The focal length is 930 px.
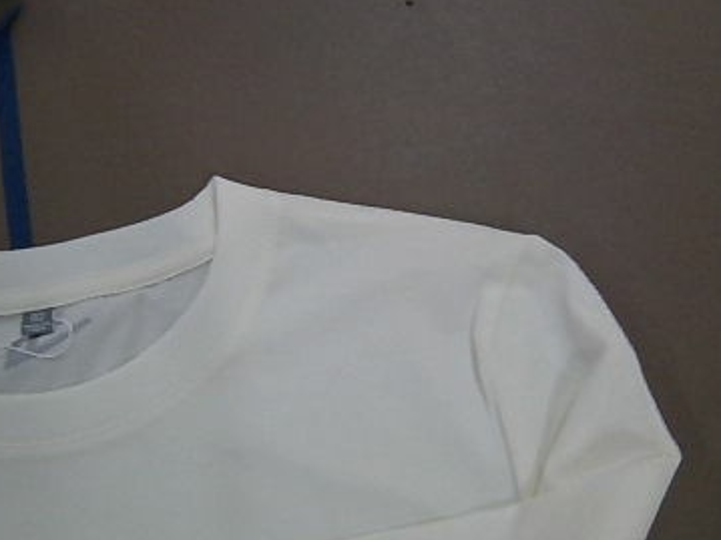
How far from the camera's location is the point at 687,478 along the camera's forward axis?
384mm

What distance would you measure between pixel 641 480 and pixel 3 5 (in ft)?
1.147

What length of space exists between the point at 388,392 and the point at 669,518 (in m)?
0.124

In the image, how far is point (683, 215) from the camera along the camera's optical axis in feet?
1.357

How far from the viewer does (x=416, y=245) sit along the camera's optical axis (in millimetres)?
405

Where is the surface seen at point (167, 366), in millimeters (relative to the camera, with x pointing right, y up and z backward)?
(-81, -41, -387)

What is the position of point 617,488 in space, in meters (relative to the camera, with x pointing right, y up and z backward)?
(0.105, -0.090, -0.381)

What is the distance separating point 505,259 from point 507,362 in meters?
0.044

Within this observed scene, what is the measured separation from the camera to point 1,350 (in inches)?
15.15

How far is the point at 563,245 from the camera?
1.340 feet

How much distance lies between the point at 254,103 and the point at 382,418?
0.152m

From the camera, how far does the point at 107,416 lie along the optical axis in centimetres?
38.0

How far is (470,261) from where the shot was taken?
40.4 centimetres

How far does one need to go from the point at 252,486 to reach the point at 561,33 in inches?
9.61

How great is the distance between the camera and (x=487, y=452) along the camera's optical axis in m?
0.383

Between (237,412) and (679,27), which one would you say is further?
(679,27)

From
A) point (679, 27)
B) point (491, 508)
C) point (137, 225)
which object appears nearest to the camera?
point (491, 508)

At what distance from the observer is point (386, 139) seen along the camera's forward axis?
1.371 ft

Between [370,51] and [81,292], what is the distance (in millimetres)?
168

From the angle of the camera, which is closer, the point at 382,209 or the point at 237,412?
the point at 237,412

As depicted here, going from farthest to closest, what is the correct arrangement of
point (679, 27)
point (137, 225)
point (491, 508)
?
point (679, 27) > point (137, 225) > point (491, 508)

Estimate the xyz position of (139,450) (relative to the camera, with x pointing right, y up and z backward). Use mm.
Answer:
(-92, -75, -376)
